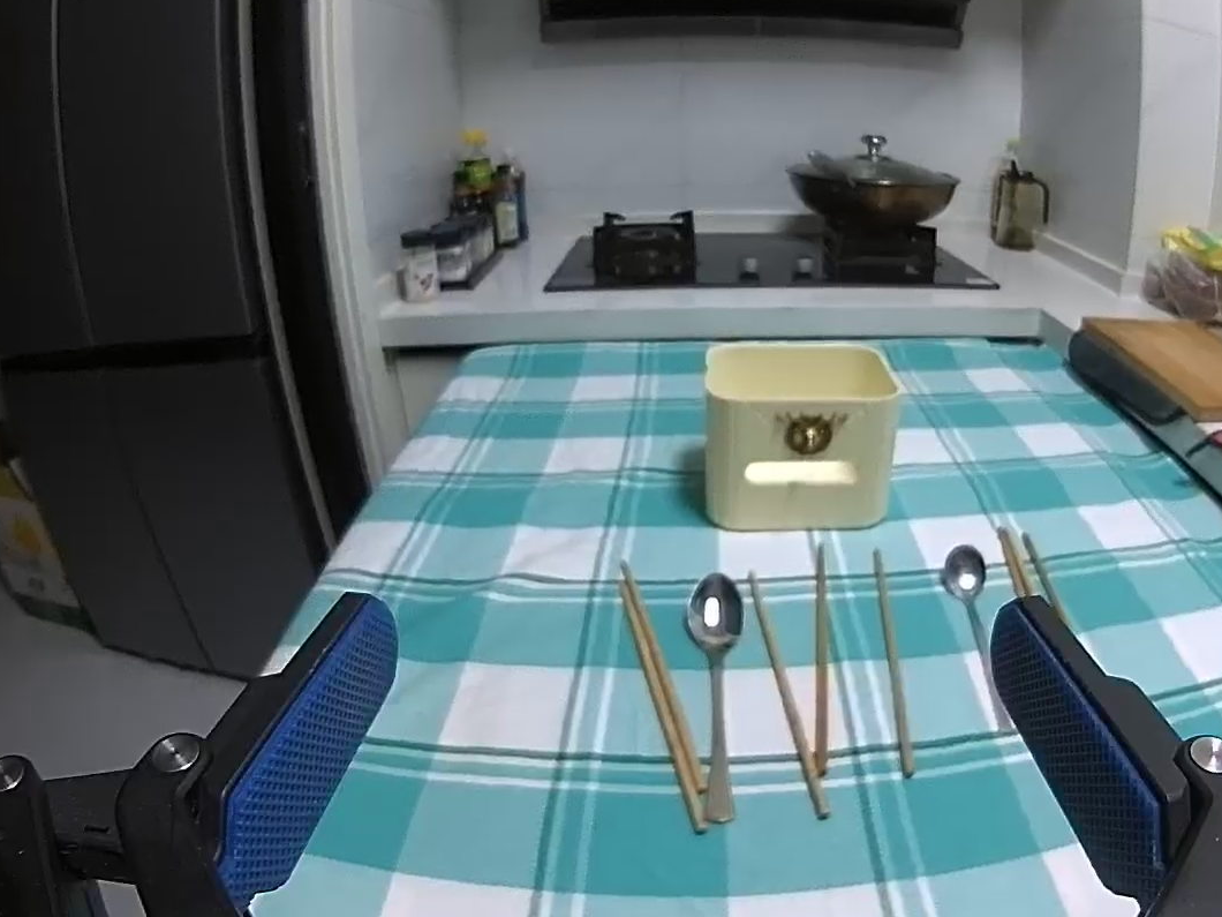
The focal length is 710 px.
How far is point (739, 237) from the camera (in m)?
1.432
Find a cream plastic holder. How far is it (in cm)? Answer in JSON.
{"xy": [800, 418], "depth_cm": 55.6}
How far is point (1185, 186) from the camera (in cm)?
100.5
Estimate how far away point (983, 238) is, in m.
1.508
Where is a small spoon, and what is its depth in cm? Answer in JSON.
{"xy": [710, 615], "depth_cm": 48.1}
